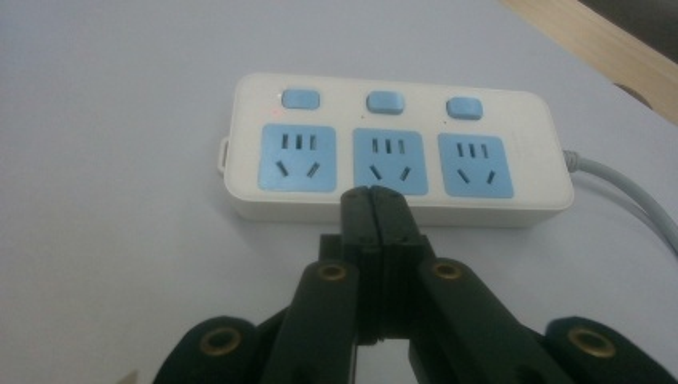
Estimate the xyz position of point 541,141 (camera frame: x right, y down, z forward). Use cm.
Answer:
(10.5, -2.6, 17.9)

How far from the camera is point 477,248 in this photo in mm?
183

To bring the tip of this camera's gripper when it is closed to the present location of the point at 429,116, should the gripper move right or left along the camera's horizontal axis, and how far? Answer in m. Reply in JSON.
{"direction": "right", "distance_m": 0.038}

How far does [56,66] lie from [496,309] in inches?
9.89

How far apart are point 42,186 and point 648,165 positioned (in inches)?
13.66

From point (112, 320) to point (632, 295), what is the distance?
25.7cm

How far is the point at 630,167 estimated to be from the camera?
21.8cm

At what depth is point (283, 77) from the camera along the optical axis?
0.583 feet

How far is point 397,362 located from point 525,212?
92mm

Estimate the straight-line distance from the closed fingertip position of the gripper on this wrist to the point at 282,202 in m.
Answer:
0.051

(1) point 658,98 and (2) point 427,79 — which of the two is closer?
(2) point 427,79

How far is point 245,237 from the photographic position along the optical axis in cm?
17.2

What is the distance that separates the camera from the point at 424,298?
0.227ft

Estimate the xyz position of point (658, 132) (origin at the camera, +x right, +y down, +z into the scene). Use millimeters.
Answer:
(215, -40, 232)

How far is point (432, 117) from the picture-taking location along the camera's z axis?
0.581ft

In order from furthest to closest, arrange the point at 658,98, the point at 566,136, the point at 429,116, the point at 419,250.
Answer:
1. the point at 658,98
2. the point at 566,136
3. the point at 429,116
4. the point at 419,250

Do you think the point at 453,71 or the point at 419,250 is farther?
the point at 453,71

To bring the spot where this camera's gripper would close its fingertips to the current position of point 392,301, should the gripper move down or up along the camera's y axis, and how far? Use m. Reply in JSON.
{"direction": "down", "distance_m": 0.019}

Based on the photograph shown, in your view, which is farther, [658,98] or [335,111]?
[658,98]

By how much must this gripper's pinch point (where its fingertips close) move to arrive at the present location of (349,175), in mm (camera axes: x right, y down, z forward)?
(-4, -14, 46)

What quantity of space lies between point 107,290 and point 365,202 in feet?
0.422

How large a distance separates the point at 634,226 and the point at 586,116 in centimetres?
7.7

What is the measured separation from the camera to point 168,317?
0.153m

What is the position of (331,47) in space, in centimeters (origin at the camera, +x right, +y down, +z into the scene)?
(-0.4, -9.5, 22.8)

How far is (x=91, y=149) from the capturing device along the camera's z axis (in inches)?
7.10

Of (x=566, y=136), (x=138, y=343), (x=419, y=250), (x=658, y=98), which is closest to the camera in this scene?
(x=419, y=250)

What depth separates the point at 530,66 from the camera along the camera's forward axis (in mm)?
243
